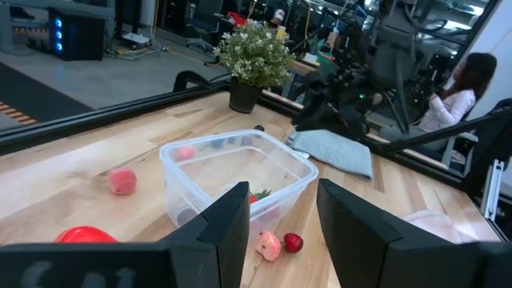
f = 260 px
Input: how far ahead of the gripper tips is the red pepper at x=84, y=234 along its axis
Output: 64 millimetres
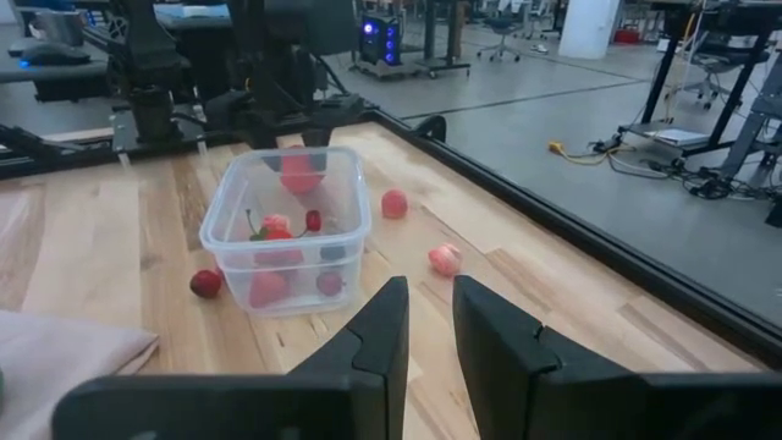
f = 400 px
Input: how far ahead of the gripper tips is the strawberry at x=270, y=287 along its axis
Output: 167 millimetres
